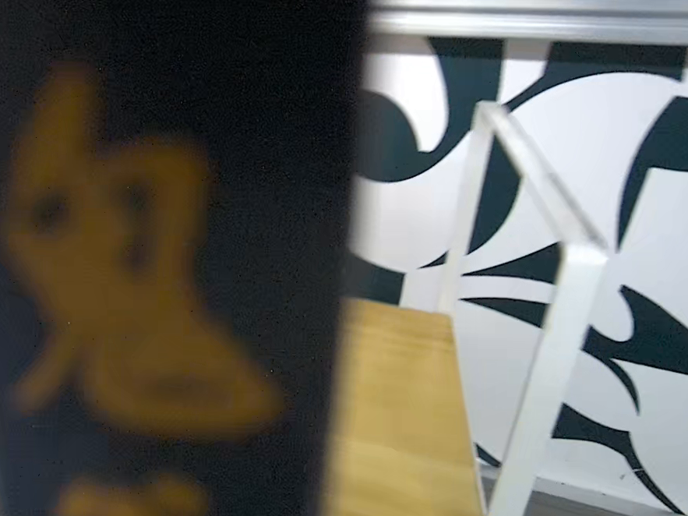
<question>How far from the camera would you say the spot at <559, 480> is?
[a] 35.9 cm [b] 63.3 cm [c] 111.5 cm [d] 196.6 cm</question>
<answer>[b]</answer>
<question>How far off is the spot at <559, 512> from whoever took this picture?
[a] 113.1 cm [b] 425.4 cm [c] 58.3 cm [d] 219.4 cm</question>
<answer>[c]</answer>
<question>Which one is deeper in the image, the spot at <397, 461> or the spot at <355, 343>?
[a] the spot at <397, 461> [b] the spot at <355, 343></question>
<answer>[b]</answer>
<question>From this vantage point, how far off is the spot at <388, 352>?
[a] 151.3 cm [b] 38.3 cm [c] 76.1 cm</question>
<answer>[b]</answer>
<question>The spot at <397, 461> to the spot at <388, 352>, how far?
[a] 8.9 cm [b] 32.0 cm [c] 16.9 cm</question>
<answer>[a]</answer>
